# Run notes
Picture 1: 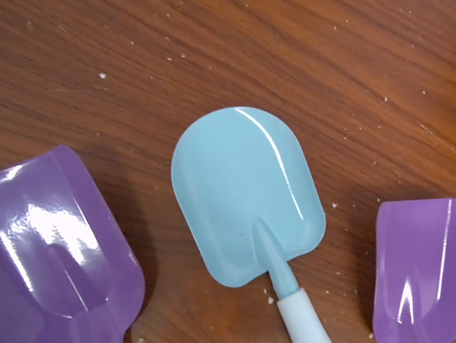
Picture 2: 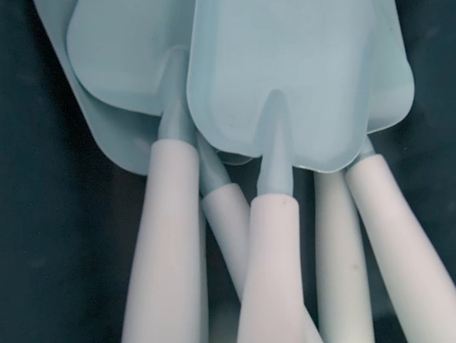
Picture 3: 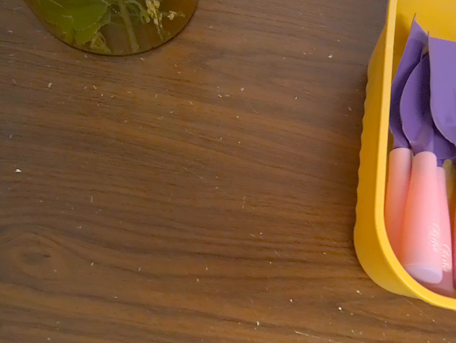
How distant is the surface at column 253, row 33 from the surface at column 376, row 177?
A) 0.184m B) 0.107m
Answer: A
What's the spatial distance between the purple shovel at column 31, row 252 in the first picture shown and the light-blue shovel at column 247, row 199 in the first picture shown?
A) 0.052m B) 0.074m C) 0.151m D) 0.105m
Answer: D
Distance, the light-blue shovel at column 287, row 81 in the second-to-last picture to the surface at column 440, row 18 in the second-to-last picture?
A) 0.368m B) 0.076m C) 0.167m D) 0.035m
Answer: B
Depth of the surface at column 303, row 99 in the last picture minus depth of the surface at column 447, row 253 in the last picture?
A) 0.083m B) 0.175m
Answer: A
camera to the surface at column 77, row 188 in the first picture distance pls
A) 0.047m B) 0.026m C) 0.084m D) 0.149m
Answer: D
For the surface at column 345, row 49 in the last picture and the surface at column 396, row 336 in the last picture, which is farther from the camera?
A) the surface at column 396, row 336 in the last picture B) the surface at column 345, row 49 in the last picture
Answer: B
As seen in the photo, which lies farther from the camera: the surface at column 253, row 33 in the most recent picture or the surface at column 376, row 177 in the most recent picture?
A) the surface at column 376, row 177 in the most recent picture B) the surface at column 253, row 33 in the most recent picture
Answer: B
